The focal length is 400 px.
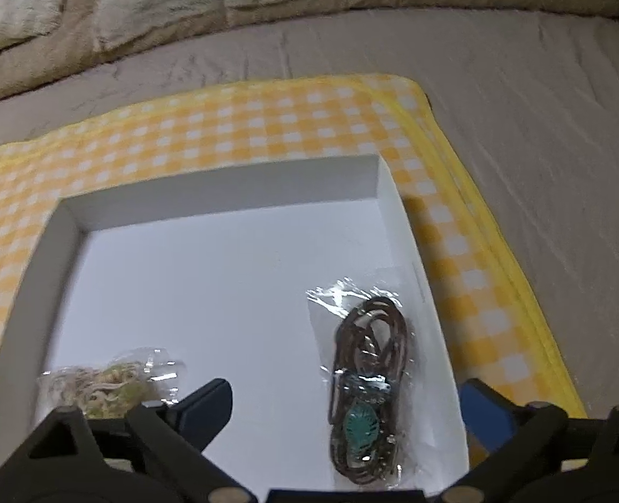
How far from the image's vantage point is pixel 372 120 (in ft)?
1.480

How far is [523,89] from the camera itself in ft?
1.633

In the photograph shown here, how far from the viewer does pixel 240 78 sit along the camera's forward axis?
55.0cm

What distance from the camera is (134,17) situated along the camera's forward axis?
663mm

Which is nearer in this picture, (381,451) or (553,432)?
(553,432)

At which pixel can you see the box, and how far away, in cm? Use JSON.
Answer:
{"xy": [213, 192], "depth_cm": 34.9}

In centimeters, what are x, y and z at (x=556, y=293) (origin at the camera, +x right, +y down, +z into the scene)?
(20.1, 3.1, 28.0)

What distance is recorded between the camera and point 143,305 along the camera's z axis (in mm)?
304

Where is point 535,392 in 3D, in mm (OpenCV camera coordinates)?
(154, 95, 229)

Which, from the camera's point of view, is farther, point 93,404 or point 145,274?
point 145,274

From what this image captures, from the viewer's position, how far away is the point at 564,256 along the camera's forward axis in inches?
11.95

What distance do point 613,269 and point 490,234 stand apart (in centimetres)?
12.7

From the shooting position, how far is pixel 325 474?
0.683 ft

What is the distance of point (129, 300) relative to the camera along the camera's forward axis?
0.308m

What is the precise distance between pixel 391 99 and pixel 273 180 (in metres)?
0.227

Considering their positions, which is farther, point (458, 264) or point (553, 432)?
point (458, 264)

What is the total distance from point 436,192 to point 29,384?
401 millimetres

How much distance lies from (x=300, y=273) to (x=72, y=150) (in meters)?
0.406

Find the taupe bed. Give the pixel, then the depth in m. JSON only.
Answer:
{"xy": [609, 154], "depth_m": 0.394}
